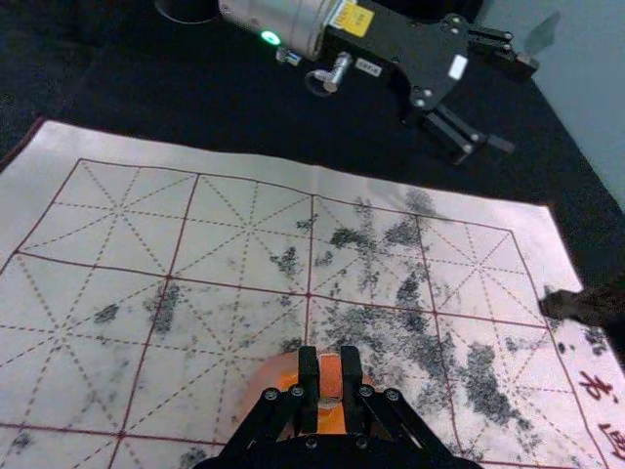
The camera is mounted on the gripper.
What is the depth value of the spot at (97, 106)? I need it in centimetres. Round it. 36 cm
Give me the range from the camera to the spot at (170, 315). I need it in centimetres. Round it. 25 cm
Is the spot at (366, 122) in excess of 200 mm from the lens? yes
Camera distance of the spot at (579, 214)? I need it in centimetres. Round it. 40 cm
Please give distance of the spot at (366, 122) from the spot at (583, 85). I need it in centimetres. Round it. 32 cm
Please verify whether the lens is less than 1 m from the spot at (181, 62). yes
